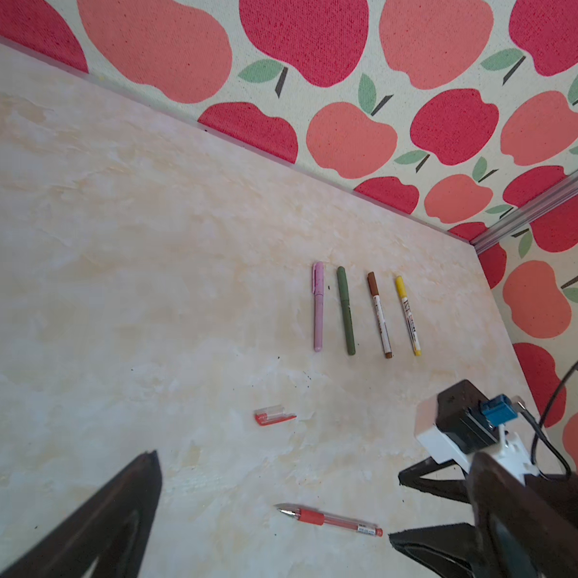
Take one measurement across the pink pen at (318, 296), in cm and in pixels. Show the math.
Actual size ≈ 13.5 cm
Endpoints: (318, 261), (318, 352)
Apparent size = 352 - 261 = 91 px
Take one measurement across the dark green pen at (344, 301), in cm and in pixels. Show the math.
Actual size ≈ 13.7 cm
Endpoints: (340, 266), (351, 355)
Apparent size = sqrt((351 - 340)^2 + (355 - 266)^2) = 90 px
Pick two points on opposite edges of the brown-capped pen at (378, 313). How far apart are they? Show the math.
Actual size ≈ 14.1 cm
Endpoints: (369, 272), (389, 358)
Apparent size = sqrt((389 - 369)^2 + (358 - 272)^2) = 88 px
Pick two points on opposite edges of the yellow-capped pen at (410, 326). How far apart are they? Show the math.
Actual size ≈ 14.4 cm
Endpoints: (397, 275), (418, 356)
Apparent size = sqrt((418 - 397)^2 + (356 - 275)^2) = 84 px
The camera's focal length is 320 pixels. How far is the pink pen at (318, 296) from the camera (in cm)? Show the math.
Distance from the camera = focal length * actual size / apparent size = 320 * 13.5 / 91 = 47.5 cm
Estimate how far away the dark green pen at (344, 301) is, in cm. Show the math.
Distance from the camera = focal length * actual size / apparent size = 320 * 13.7 / 90 = 48.7 cm
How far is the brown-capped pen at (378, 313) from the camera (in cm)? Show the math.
Distance from the camera = focal length * actual size / apparent size = 320 * 14.1 / 88 = 51.3 cm
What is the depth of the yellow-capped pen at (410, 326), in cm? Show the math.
Distance from the camera = focal length * actual size / apparent size = 320 * 14.4 / 84 = 54.9 cm
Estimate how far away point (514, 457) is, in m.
0.217
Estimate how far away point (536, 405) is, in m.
0.767
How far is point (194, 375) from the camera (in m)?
0.344
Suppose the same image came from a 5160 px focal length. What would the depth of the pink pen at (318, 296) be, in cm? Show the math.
Distance from the camera = focal length * actual size / apparent size = 5160 * 13.5 / 91 = 765.5 cm
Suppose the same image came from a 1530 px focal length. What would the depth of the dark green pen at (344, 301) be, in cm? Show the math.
Distance from the camera = focal length * actual size / apparent size = 1530 * 13.7 / 90 = 232.9 cm
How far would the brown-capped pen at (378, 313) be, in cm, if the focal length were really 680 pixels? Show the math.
Distance from the camera = focal length * actual size / apparent size = 680 * 14.1 / 88 = 109.0 cm
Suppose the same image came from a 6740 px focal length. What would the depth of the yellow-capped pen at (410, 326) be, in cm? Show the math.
Distance from the camera = focal length * actual size / apparent size = 6740 * 14.4 / 84 = 1155.4 cm
